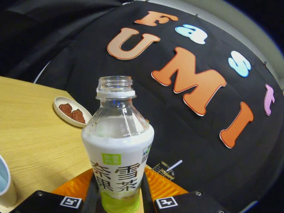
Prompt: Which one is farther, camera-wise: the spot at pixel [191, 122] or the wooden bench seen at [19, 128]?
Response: The spot at pixel [191, 122].

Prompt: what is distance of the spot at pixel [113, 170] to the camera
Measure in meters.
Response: 0.08 m.

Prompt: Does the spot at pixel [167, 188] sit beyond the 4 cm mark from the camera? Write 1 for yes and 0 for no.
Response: 1

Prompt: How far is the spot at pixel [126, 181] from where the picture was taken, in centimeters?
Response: 9 cm.

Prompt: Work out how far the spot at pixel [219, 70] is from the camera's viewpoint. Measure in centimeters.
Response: 56 cm.

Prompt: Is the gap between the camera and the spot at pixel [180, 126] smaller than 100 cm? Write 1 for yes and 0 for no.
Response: 1

